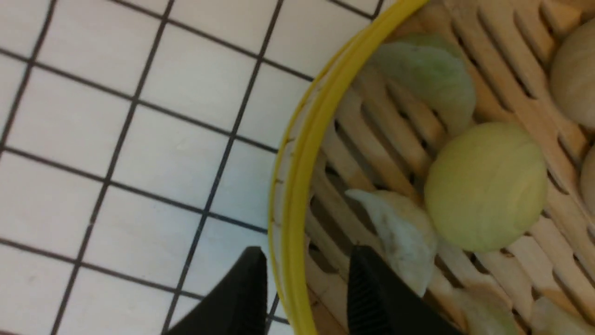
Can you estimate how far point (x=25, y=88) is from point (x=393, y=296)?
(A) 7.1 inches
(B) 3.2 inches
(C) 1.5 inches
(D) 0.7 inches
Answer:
A
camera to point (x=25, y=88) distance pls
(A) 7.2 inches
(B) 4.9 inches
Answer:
A
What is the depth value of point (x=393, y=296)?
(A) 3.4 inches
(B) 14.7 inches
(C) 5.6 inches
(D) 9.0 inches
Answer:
A
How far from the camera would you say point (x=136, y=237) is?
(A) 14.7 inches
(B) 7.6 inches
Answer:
B
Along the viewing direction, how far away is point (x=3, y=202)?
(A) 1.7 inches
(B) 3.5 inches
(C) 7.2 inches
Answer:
C
